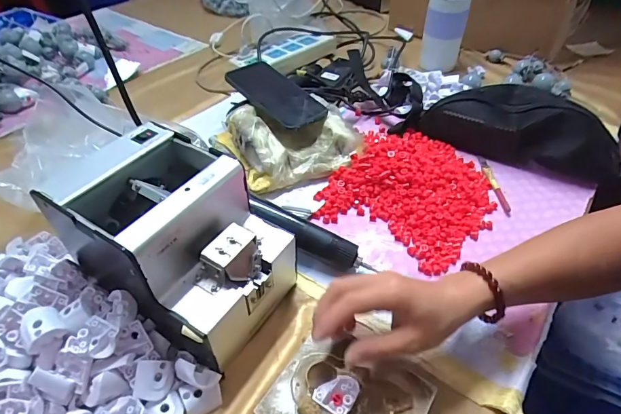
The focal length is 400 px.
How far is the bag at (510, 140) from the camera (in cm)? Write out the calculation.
Edge pixels: (409, 86), (620, 172)
Real size ≈ 35.4 cm
Apparent size = √((620 - 409)² + (172 - 86)²) = 228 px
Depth = focal length · real size / apparent size = 400 · 35.4 / 228 = 62.1 cm
